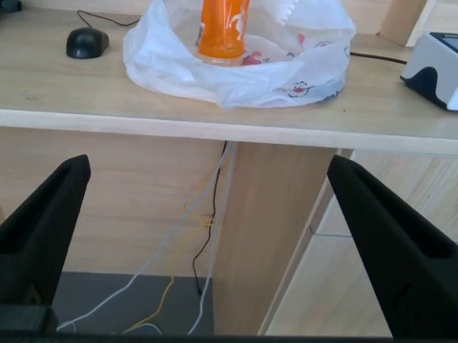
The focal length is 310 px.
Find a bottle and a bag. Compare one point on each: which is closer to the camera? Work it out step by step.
Bottle: pixel (213, 41), depth: about 41.2 cm
Bag: pixel (289, 74), depth: about 29.5 cm
Compare the depths: 29.5 < 41.2
Answer: bag
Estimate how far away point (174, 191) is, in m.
0.966
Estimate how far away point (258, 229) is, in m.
0.626
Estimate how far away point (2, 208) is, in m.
1.029
